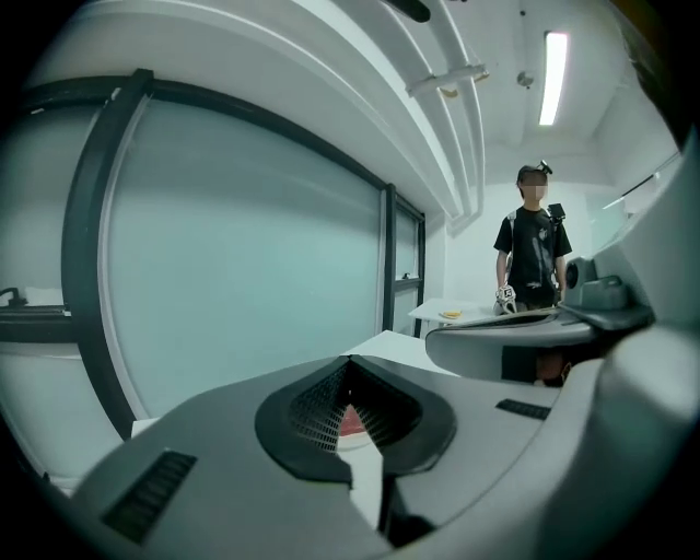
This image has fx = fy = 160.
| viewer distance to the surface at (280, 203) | 689 mm. |
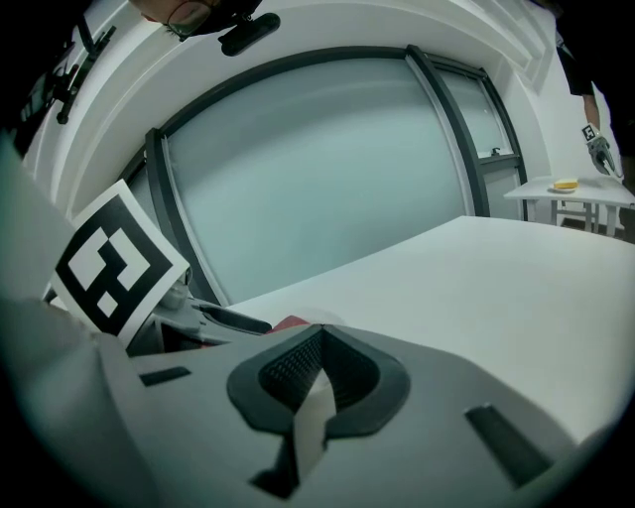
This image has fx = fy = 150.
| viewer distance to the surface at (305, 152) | 599 mm. |
